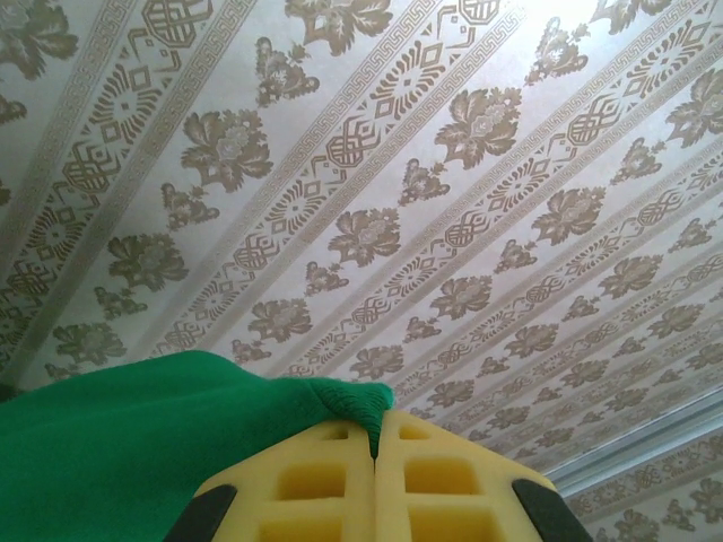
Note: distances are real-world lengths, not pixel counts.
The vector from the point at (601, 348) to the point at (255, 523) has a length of 627 millimeters.
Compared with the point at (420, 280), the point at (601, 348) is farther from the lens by 136 millimeters.
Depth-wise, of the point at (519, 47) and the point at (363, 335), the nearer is the point at (519, 47).
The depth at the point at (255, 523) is 57 millimeters.
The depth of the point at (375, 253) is 417 millimeters.
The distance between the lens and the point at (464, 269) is 448 millimeters.
